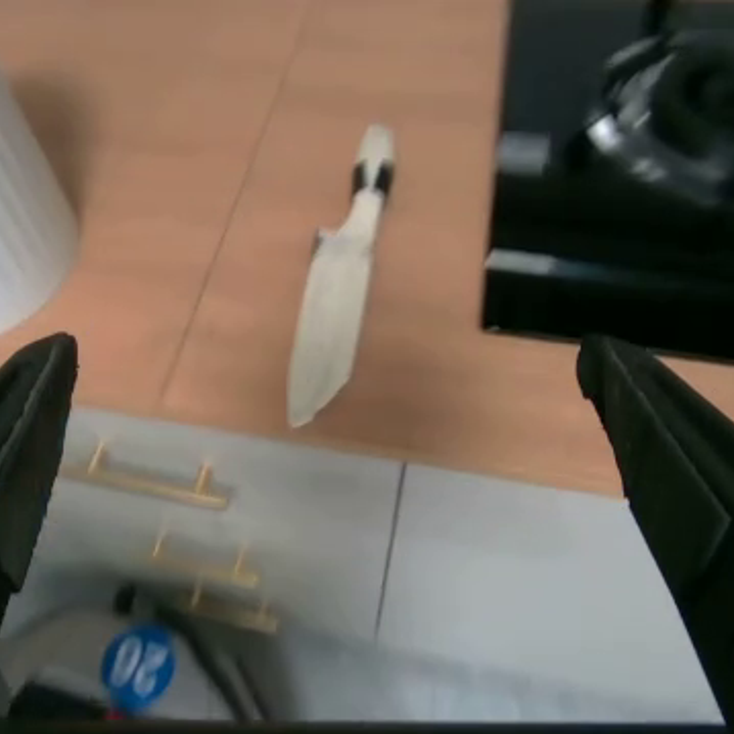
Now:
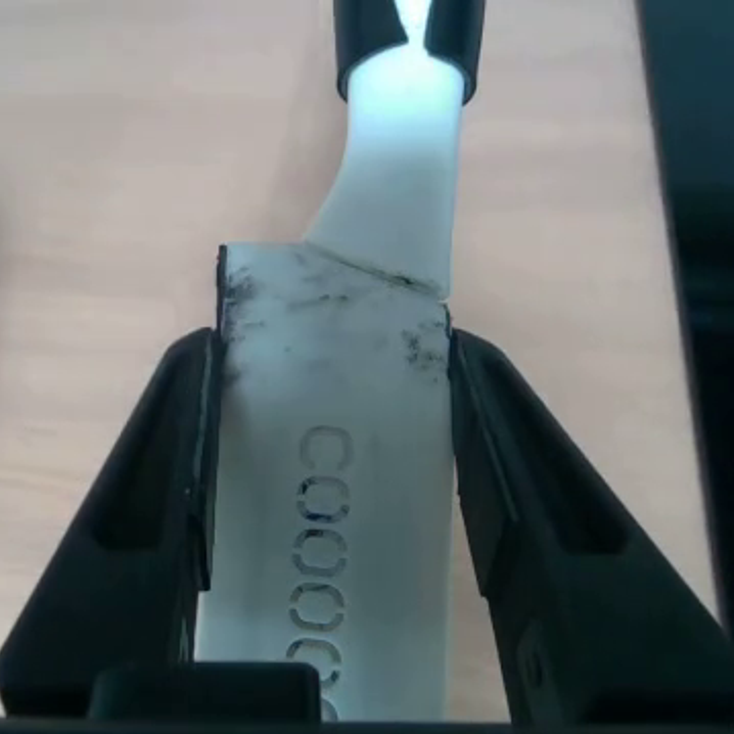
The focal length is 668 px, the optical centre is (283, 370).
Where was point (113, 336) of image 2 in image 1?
[166, 173]
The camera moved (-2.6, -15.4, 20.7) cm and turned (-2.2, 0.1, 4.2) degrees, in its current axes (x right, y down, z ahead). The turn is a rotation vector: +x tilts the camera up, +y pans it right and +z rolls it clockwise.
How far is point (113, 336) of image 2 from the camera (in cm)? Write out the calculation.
In image 1: (166, 173)
Lens distortion: small
With the camera's turn undone = (166, 173) rotated by (2.2, -0.1, -4.2) degrees = (148, 154)
Shift in y = 154 - 336 = -182 px
Pixels from centre = 154 - 370 = -216 px
Depth = (focal length * move down - pixels from centre * move ahead) / shift = (668 * (-15.4) - (-216) * 20.7) / (-182) = (-10287.2 - (-4471.2)) / (-182) = -5816 / (-182) = 32.0 cm
